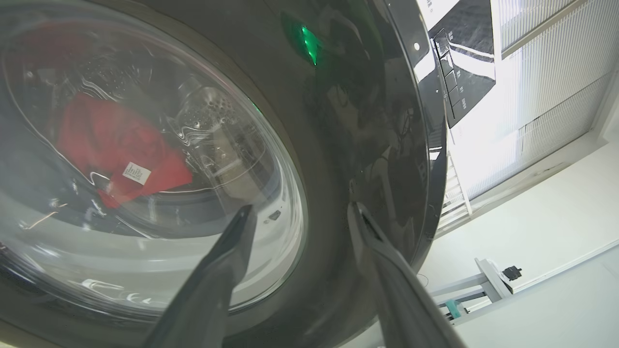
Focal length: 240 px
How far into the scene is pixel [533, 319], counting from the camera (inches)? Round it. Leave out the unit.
37

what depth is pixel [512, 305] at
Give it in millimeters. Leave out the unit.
1013

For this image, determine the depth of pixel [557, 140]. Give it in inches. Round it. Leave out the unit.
67

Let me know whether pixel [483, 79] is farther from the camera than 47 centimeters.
No

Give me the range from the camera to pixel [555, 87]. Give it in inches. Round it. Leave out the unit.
53

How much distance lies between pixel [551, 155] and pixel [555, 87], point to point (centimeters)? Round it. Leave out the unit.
78

